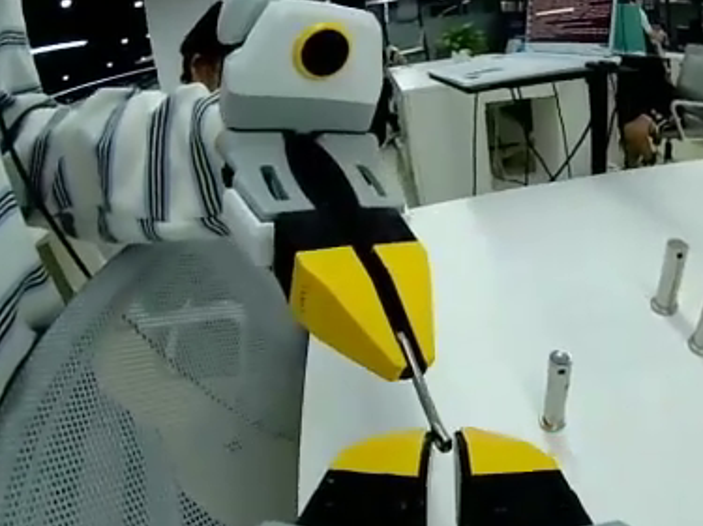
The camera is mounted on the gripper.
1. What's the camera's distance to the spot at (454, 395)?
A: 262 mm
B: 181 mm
A: 262 mm
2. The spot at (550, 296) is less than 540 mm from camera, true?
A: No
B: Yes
B: Yes
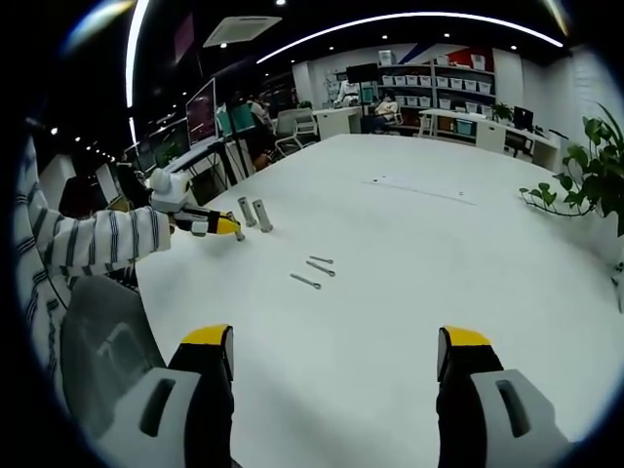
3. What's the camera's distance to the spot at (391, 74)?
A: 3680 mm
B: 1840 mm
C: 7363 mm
A: 3680 mm
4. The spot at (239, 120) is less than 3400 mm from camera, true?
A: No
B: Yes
B: Yes
